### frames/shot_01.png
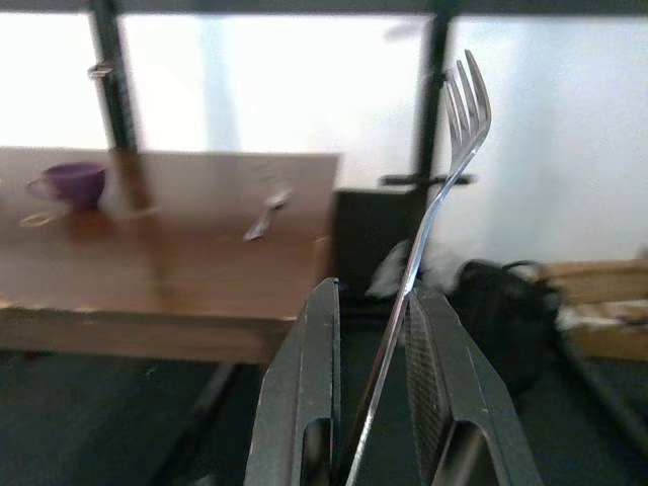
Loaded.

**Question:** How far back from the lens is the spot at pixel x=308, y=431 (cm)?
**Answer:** 6

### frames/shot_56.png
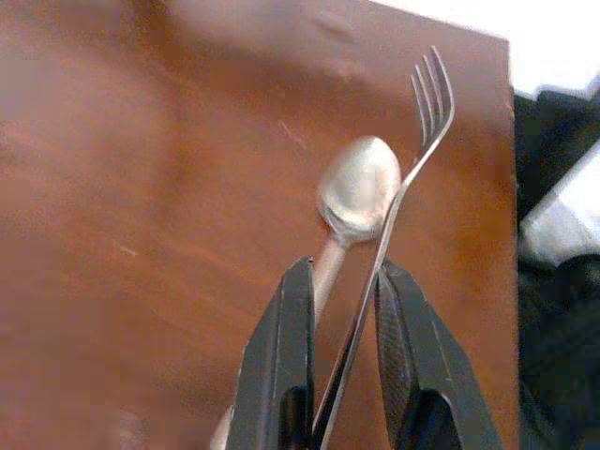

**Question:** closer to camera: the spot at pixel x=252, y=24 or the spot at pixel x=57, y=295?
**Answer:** spot at pixel x=57, y=295

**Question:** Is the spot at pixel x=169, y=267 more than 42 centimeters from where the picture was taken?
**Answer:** no

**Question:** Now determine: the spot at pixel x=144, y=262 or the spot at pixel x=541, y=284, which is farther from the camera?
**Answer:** spot at pixel x=541, y=284

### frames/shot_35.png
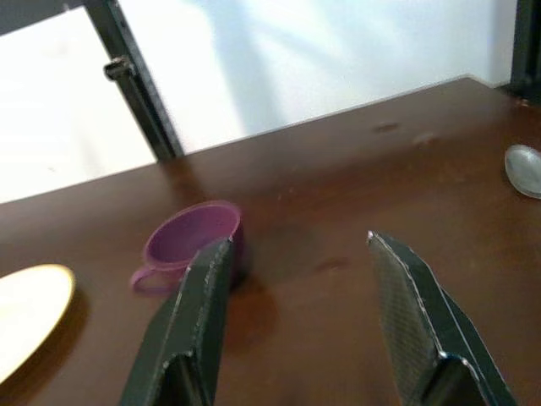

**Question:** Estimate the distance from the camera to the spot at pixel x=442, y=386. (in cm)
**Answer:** 7

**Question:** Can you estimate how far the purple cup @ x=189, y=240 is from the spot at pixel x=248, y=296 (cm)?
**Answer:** 9

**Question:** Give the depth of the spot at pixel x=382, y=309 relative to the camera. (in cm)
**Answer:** 10

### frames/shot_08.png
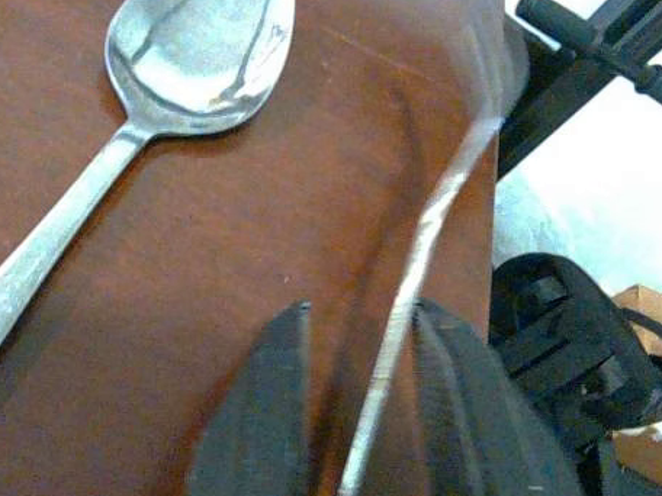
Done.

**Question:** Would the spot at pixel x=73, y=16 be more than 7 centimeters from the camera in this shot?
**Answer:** yes

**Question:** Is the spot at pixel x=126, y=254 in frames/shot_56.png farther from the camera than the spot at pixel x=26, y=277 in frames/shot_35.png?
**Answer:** no

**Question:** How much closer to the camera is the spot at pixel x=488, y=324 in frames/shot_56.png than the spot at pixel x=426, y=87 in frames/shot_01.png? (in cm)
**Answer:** 79

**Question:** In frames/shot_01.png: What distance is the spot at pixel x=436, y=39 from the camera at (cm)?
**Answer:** 90

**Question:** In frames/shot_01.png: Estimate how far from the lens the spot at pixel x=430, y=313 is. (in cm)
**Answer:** 9

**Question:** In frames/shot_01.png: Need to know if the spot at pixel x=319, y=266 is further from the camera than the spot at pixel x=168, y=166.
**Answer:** no

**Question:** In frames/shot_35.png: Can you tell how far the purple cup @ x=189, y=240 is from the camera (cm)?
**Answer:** 35

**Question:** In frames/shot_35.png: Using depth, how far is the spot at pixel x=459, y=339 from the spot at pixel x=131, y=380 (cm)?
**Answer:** 6

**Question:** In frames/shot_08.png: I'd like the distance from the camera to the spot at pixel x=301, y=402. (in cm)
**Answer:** 8

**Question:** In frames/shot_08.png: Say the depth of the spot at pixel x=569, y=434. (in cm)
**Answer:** 82

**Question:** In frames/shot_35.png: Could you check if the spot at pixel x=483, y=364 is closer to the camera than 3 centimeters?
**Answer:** no

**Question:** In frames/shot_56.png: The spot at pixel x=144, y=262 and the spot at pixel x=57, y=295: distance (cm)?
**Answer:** 4

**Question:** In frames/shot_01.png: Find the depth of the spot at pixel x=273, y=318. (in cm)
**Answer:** 40

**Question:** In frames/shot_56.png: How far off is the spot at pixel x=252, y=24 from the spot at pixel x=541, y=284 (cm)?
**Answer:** 82

